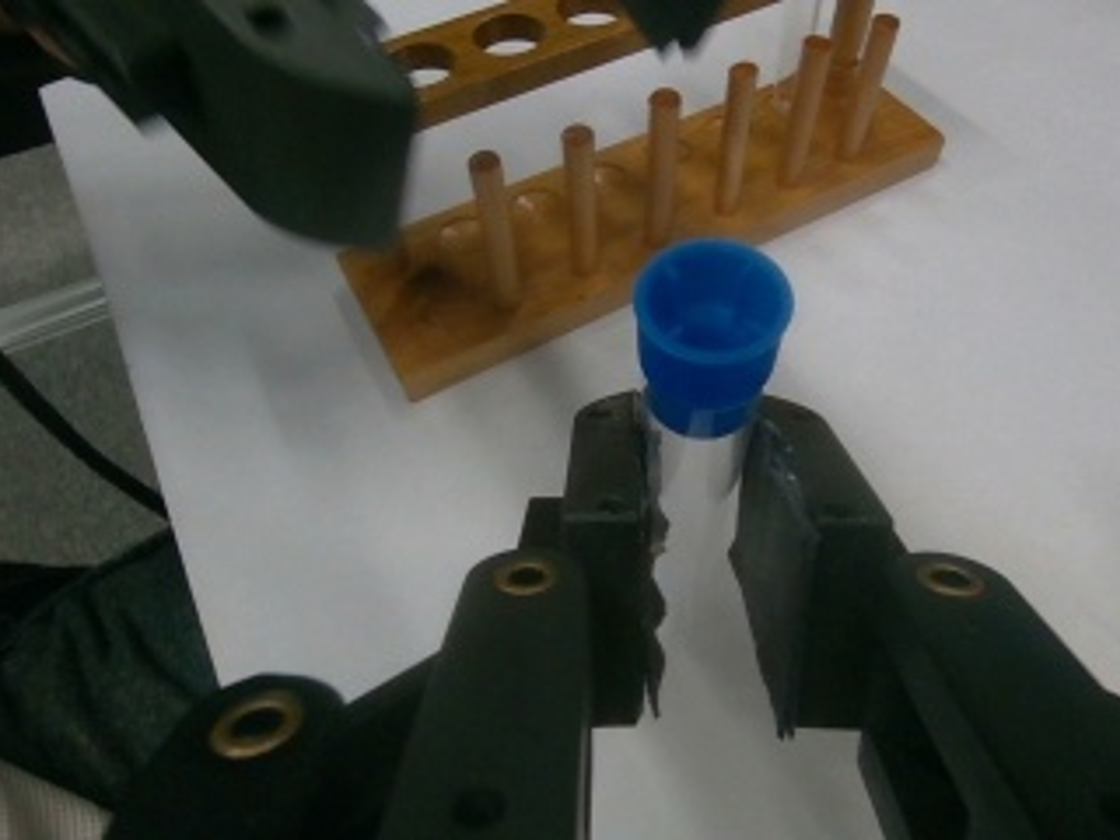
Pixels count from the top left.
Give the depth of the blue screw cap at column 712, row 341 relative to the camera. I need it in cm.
Roughly 7cm.

